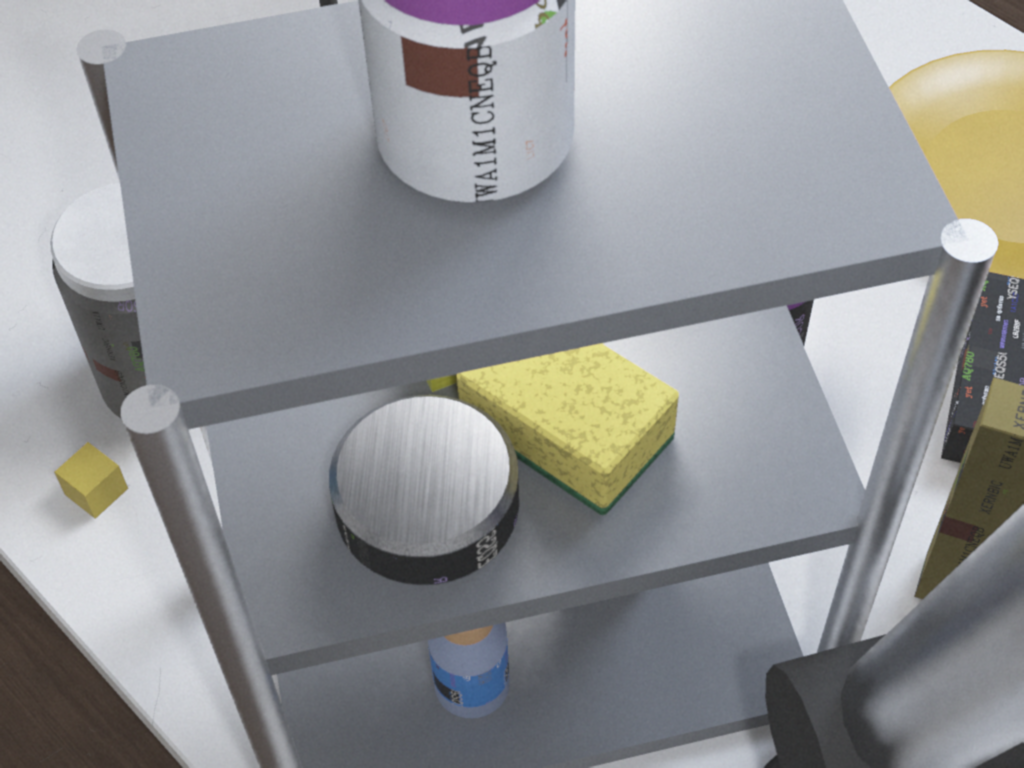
The sponge at pixel (579, 418) appears at a camera distance of 733 mm.
The distance from the camera to the block at pixel (91, 480) minus the distance to the can at pixel (425, 489) comes out to 269 mm.
In this image, the depth of the bottle at pixel (471, 670) is roughly 855 mm.
The distance between the camera and the spot at (602, 606) comes out to 944 mm.
As for the spot at (343, 443) and the spot at (389, 677), the farther away is the spot at (389, 677).
